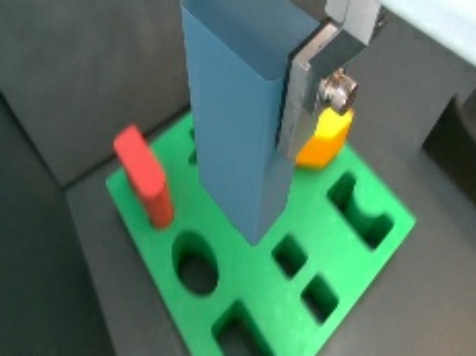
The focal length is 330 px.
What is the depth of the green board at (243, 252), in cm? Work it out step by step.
Physical size ≈ 23.1 cm
Endpoints: (169, 311), (361, 159)
Size in pixels = √((361 − 169)² + (311 − 159)²) = 245 px
Depth = focal length × physical size / size in pixels = 330 × 23.1 / 245 = 31.1 cm
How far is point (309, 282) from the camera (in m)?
0.303
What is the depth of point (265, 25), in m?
0.126
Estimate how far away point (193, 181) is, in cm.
34.6
